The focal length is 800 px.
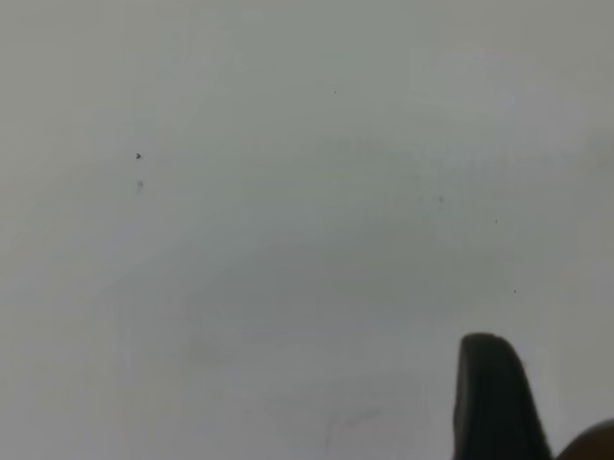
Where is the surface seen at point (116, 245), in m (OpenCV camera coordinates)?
(-0.112, 0.009, 0.478)

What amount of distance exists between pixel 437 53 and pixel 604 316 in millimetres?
196

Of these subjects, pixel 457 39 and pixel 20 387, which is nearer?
pixel 20 387

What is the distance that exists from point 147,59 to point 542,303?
294 mm

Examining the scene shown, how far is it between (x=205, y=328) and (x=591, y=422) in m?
0.210

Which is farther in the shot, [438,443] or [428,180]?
[428,180]

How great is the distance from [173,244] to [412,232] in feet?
0.459

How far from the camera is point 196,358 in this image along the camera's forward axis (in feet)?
1.460

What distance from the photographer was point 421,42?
0.519 m

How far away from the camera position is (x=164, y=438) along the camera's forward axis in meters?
0.429

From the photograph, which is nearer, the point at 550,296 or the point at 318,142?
the point at 550,296

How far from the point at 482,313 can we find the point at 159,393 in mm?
180

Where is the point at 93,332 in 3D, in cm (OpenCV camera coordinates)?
(-11.9, 5.7, 45.7)

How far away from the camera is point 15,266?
47.8 cm

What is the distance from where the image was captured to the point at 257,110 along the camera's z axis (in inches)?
20.01

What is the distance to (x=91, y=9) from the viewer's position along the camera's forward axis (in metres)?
0.553

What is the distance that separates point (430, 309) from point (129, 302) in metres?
0.170

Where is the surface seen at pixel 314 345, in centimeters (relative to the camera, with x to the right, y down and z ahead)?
(0.4, 6.3, 44.2)

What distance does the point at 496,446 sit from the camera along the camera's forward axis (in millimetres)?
93

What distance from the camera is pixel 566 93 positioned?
49.3cm

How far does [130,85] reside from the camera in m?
0.524
